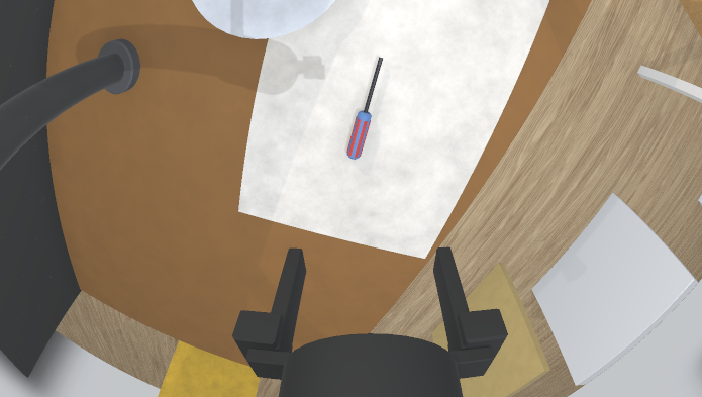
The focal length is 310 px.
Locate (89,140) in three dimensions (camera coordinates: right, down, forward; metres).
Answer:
(-0.519, -0.107, 0.462)

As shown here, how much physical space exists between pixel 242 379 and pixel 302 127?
159.5 cm

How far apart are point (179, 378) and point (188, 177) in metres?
1.418

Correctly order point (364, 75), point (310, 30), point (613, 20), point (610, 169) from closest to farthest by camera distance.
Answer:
point (310, 30)
point (364, 75)
point (613, 20)
point (610, 169)

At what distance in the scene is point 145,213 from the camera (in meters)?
0.546

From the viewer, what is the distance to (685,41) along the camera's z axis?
2.743 feet

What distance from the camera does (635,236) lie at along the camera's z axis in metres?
1.135

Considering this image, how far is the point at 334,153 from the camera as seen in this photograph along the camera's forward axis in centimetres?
46.6

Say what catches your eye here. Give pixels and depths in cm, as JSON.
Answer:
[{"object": "screwdriver", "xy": [363, 121], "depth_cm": 41.8}]

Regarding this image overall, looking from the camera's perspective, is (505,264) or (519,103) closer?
(519,103)

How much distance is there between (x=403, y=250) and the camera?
1.851 feet

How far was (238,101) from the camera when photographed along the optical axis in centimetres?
42.7

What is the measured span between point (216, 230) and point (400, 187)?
0.350 meters

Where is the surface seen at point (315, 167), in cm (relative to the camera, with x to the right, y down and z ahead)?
(-5.5, -4.8, 48.0)

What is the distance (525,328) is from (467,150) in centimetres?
124.4

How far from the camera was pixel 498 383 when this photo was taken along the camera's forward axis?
1.247 m

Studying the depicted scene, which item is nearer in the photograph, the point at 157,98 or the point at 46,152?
the point at 157,98

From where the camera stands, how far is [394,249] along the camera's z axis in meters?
0.563
